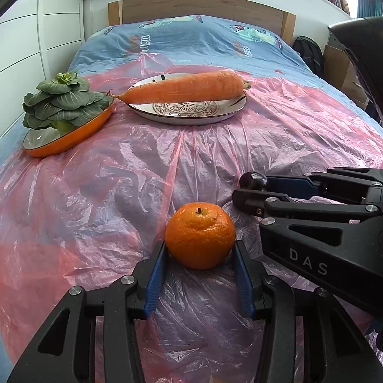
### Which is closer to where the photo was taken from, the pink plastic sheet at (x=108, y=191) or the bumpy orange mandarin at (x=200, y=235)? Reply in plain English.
It's the bumpy orange mandarin.

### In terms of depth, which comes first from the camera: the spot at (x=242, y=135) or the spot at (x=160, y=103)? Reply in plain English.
That would be the spot at (x=242, y=135).

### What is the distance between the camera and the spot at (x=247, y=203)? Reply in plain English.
The camera is 12.2 cm from the spot at (x=247, y=203).

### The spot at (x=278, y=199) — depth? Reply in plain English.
Depth: 10.1 cm.

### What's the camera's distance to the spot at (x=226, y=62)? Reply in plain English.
Roughly 49.8 cm.

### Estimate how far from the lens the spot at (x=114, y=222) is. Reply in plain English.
Estimated at 11.8 cm.

